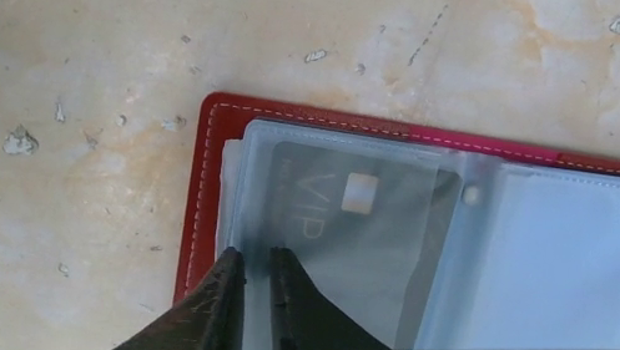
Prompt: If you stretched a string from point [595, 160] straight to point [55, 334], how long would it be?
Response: 0.170 m

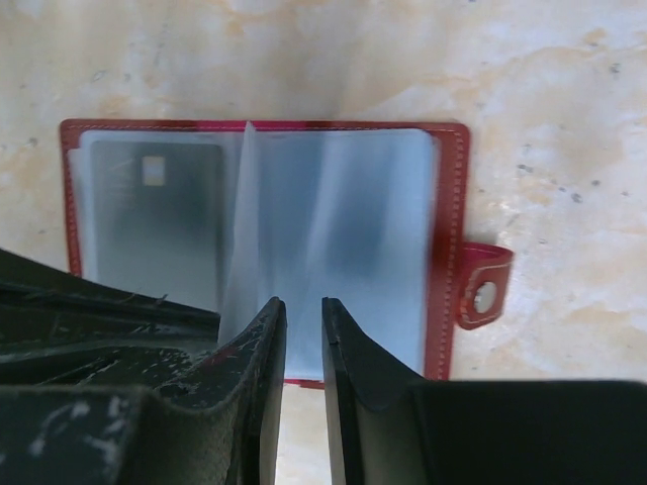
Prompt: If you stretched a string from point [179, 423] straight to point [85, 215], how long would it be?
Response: 0.161 m

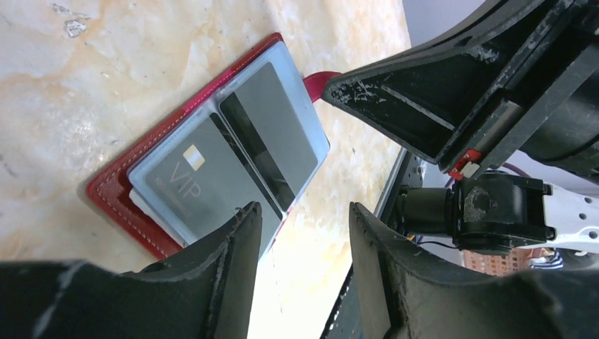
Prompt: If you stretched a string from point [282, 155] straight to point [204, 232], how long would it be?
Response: 0.075 m

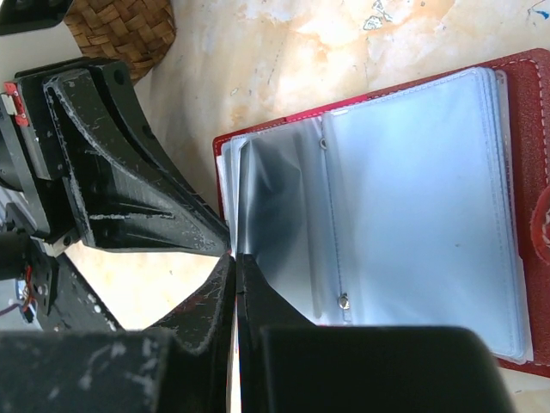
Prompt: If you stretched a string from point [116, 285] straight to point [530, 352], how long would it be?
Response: 0.300 m

